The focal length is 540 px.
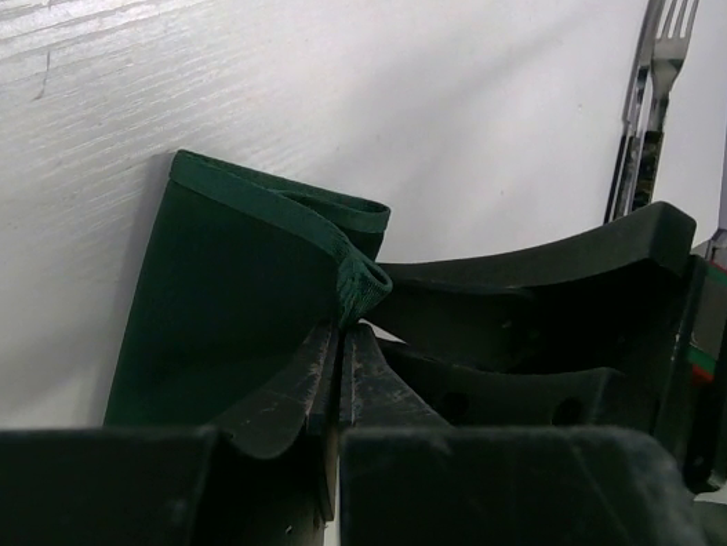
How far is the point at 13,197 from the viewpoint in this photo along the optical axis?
134 millimetres

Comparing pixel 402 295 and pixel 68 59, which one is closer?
pixel 68 59

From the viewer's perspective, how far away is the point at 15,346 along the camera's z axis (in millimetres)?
143

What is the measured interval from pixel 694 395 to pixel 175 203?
13.9 centimetres

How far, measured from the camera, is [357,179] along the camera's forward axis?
0.212 metres

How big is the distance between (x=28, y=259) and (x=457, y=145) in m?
0.178

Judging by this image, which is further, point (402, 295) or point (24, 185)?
point (402, 295)

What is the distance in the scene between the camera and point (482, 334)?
0.559 ft

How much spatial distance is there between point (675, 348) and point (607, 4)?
0.278m

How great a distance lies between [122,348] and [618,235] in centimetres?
14.2

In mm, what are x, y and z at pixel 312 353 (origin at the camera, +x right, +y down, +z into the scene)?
(-11, 17, 114)

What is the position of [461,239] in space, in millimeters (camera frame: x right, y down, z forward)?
(48, -17, 266)

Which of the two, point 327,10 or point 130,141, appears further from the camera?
point 327,10

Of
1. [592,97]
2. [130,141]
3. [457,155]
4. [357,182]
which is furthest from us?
[592,97]

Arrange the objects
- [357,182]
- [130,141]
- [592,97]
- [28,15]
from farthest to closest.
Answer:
[592,97] → [357,182] → [130,141] → [28,15]

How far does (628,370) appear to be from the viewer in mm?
121

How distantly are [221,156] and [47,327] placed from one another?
7.0 cm

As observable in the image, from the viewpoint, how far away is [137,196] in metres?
0.155

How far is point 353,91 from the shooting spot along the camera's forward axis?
200 millimetres

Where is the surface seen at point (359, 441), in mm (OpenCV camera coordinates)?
(0, 11, 34)

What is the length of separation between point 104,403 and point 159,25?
0.111 m

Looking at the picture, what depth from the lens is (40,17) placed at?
13.0 centimetres

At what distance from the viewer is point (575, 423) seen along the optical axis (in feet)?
0.342
